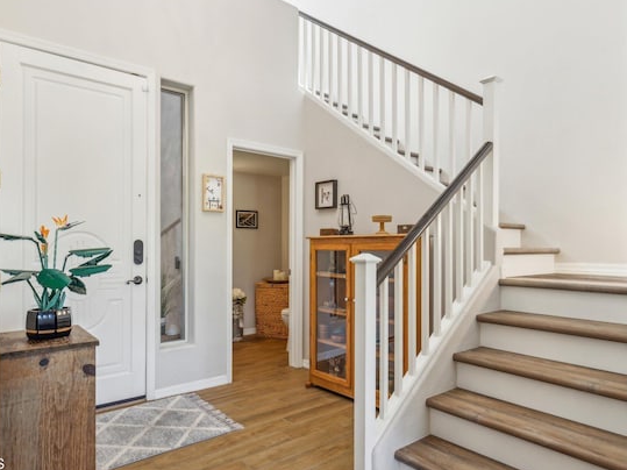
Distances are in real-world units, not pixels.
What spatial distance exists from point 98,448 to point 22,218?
148 cm

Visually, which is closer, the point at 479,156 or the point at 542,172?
the point at 479,156

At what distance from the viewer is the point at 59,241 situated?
2711mm

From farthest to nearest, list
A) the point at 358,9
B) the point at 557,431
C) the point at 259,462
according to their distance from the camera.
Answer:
the point at 358,9
the point at 259,462
the point at 557,431

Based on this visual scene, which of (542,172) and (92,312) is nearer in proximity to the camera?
(92,312)

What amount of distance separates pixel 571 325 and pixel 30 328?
250 centimetres

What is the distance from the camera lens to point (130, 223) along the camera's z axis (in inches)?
118

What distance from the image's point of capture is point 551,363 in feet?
7.19

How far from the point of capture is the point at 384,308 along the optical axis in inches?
83.3

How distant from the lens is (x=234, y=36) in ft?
11.9

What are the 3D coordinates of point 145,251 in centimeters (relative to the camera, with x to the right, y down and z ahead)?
(-126, 13, 306)

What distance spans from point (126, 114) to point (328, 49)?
2.06 m

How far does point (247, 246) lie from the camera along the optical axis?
5.76 metres

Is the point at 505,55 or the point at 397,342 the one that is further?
the point at 505,55

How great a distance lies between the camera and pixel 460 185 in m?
2.43

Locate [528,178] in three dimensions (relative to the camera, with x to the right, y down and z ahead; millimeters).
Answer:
(1817, -478, 3645)

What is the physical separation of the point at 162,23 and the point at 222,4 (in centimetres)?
63

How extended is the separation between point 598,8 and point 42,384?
4163mm

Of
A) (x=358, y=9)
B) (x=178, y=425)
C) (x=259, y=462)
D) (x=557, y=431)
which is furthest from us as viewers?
(x=358, y=9)

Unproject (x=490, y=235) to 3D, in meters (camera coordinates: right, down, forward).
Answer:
(1.11, 0.00, 2.69)

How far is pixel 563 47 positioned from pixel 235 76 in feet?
8.70

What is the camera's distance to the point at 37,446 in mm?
1391

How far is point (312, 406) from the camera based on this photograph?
303 centimetres
